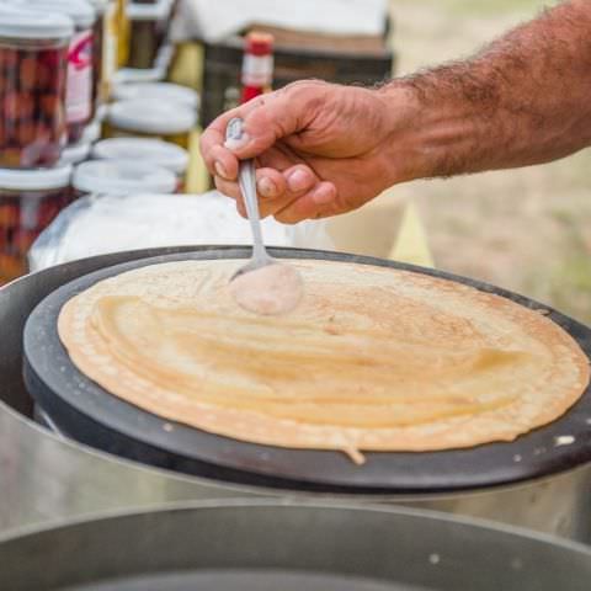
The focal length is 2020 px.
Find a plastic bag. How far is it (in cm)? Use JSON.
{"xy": [159, 228], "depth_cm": 163.5}
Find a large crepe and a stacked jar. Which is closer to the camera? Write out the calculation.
Large crepe: at (328, 357), depth ≈ 122.9 cm
Stacked jar: at (122, 177), depth ≈ 187.1 cm
Depths: 122.9 < 187.1
Answer: large crepe
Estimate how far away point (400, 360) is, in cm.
123.9
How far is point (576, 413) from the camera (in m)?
1.220
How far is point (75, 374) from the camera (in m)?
1.201
